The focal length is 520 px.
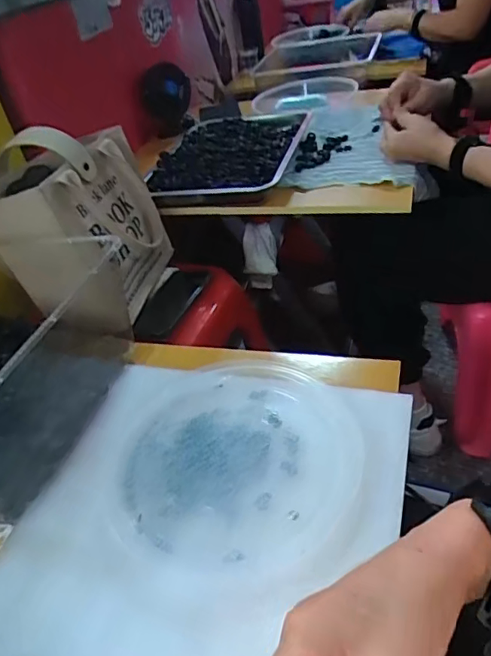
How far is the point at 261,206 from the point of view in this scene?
82.8 centimetres

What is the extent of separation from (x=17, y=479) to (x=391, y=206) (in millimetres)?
614

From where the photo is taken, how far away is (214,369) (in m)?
0.598

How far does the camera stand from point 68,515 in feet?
1.583

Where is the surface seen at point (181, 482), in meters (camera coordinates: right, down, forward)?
(-0.062, 0.149, 0.496)

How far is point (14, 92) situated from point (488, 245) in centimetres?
81.8

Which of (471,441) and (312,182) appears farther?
(471,441)

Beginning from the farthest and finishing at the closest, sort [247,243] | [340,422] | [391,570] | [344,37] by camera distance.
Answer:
1. [344,37]
2. [247,243]
3. [340,422]
4. [391,570]

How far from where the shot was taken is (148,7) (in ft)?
3.756

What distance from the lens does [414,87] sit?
2.635ft

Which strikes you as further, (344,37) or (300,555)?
(344,37)

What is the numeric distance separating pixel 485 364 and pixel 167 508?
691mm

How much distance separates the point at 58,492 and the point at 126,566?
0.116 meters

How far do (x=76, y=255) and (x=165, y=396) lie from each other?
0.241 metres

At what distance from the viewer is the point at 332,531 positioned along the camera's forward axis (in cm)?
43.7

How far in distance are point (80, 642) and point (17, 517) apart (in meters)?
0.144

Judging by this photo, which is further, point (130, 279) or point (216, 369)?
point (130, 279)

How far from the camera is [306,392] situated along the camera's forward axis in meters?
0.554

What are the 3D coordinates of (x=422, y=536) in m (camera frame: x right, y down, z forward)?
(0.100, 0.117, 0.291)

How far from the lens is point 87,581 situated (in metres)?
0.430

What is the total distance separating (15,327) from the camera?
0.697 metres

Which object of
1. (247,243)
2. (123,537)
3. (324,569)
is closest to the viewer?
(324,569)

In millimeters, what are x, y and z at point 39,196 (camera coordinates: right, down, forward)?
(-256, -163, 643)
